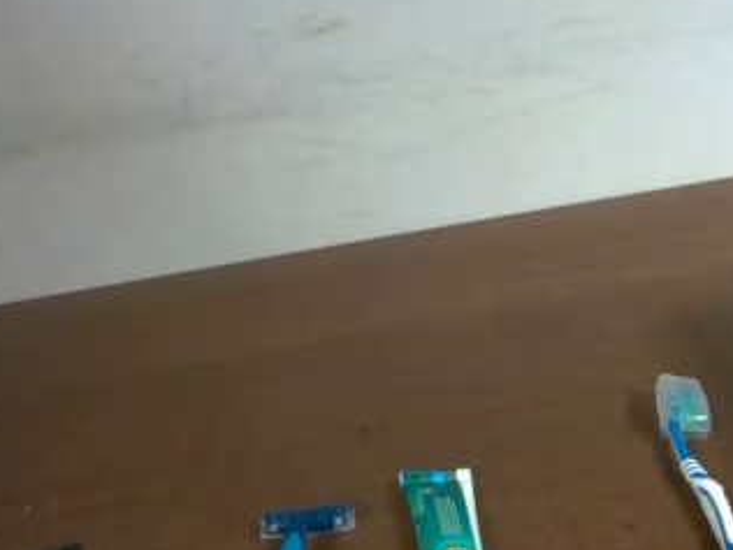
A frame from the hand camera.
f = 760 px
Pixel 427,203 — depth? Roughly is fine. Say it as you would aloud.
sixty-two centimetres

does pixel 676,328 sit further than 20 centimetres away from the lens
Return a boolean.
true

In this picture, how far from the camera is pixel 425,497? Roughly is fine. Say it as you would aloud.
thirty-three centimetres

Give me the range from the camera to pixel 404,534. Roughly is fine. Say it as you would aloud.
thirty-three centimetres

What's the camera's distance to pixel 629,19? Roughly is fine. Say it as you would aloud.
fifty-five centimetres

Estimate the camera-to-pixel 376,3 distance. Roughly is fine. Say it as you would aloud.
fifty-five centimetres

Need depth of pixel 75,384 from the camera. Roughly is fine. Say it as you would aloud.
fifty-two centimetres

